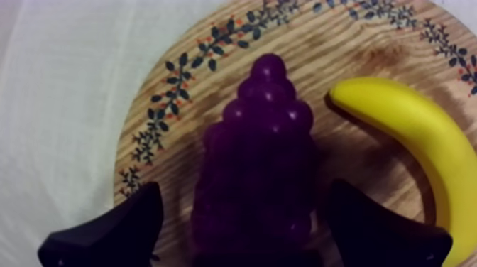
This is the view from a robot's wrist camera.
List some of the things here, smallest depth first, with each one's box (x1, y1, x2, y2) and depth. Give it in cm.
- yellow banana: [329, 77, 477, 267], 11.6 cm
- round wooden plate: [114, 0, 477, 266], 14.5 cm

